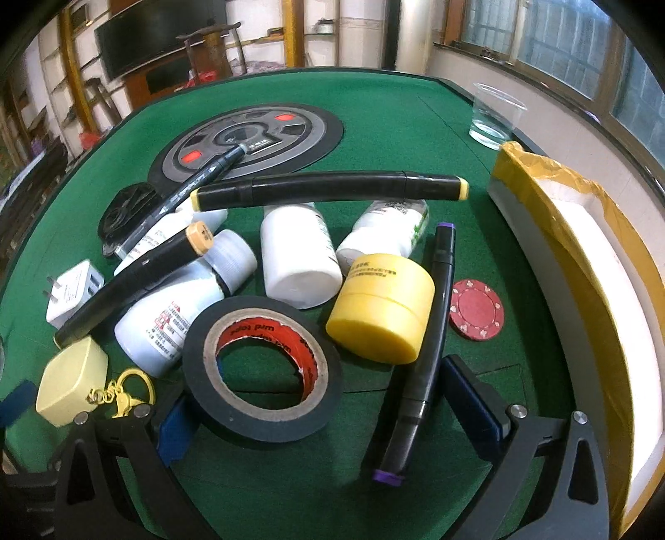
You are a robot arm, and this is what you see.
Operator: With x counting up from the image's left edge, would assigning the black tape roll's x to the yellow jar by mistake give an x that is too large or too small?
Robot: too small
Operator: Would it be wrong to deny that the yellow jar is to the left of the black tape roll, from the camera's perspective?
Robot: no
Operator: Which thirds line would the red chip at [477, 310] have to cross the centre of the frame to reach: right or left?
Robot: left
